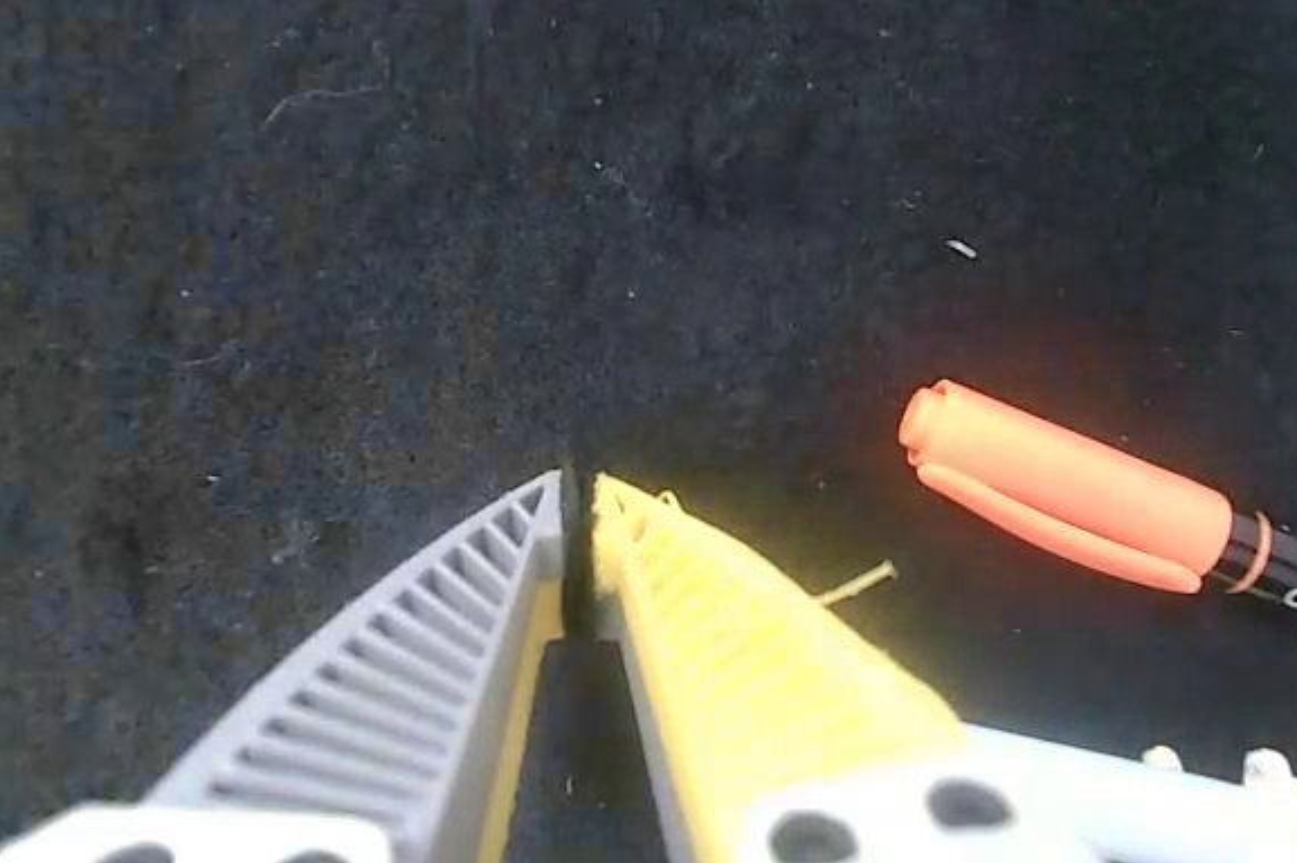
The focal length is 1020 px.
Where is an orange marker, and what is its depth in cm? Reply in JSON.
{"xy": [1091, 504], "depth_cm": 12.6}
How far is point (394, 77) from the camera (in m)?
0.14
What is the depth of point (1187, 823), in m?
0.12
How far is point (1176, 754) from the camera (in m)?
0.13
